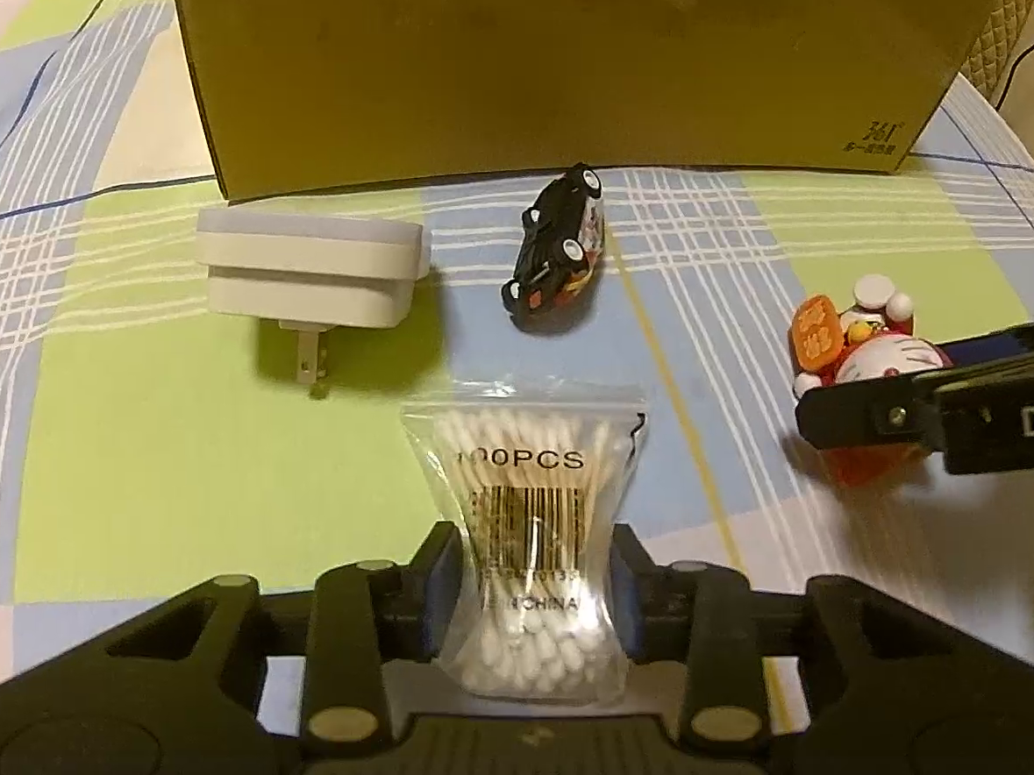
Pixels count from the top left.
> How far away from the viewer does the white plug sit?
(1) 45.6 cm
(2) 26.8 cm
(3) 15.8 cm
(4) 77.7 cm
3
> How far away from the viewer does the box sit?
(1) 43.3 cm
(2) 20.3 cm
2
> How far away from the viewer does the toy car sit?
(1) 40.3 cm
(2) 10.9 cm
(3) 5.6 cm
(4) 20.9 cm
4
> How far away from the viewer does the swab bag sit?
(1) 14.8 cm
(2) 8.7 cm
1
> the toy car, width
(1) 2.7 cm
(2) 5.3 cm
1
